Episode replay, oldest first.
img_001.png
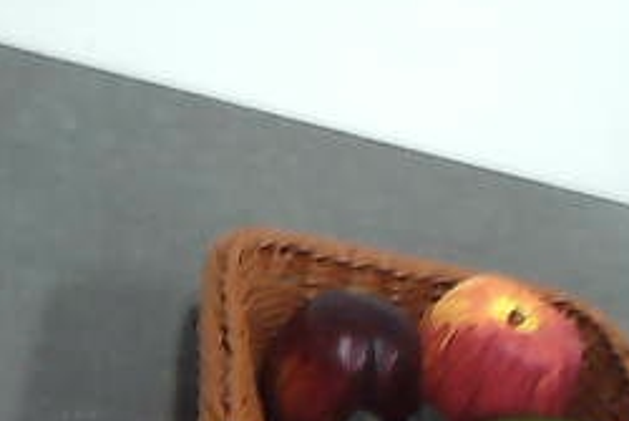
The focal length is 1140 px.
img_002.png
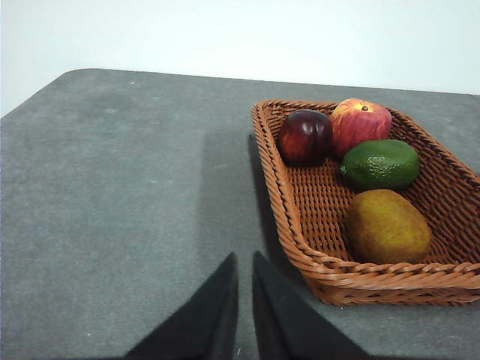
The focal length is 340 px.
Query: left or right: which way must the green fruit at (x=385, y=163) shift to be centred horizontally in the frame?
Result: Left.
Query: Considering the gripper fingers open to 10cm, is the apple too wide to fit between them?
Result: No.
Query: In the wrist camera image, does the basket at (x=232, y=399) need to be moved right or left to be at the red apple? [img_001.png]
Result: Right.
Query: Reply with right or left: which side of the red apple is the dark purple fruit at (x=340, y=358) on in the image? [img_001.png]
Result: Left.
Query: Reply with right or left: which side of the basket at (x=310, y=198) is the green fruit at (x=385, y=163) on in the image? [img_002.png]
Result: Right.
